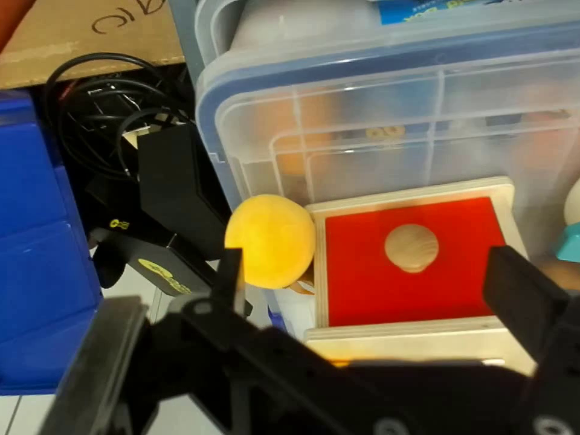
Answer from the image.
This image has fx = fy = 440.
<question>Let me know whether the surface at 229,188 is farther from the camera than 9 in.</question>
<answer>Yes</answer>
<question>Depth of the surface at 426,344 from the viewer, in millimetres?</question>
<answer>261 mm</answer>
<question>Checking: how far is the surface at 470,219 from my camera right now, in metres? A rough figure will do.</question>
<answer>0.30 m</answer>
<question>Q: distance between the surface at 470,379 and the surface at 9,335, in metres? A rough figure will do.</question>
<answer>0.48 m</answer>
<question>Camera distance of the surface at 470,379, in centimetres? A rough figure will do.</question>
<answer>9 cm</answer>
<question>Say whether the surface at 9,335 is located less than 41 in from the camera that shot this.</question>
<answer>Yes</answer>
